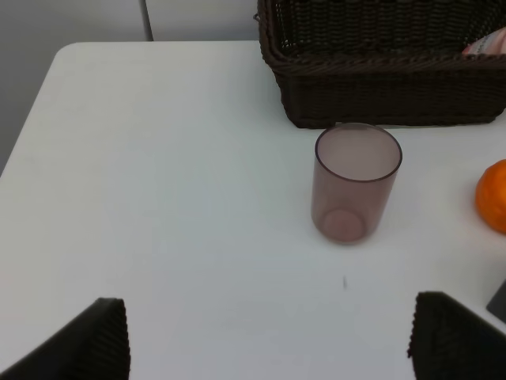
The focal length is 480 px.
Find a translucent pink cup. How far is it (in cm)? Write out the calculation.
Pixel: (359, 156)
Opposite edges: (352, 242), (360, 123)
Size in the image = √((360 − 352)² + (242 − 123)²) = 119 px
Physical size ≈ 10.5 cm
Distance = focal length × physical size / size in the image = 480 × 10.5 / 119 = 42.4 cm
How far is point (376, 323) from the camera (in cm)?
38.9
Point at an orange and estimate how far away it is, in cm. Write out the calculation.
Pixel: (491, 189)
Opposite edges: (490, 167), (490, 226)
Size in the image = 226 − 167 = 59 px
Physical size ≈ 5.4 cm
Distance = focal length × physical size / size in the image = 480 × 5.4 / 59 = 43.9 cm
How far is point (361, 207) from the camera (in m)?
0.387
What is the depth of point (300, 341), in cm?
37.9
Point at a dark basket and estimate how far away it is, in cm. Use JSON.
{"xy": [366, 61], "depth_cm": 45.7}
